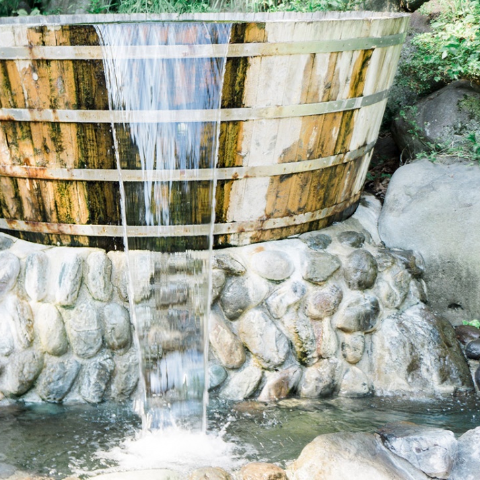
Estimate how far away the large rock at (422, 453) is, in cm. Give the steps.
Edges: (377, 432), (457, 447)
Actual span: about 30.5 cm
Apparent span = sqrt((457 - 377)^2 + (447 - 432)^2) = 81 px
Focal length: about 670 px
Distance = focal length * actual span / apparent span = 670 * 30.5 / 81 = 252.3 cm
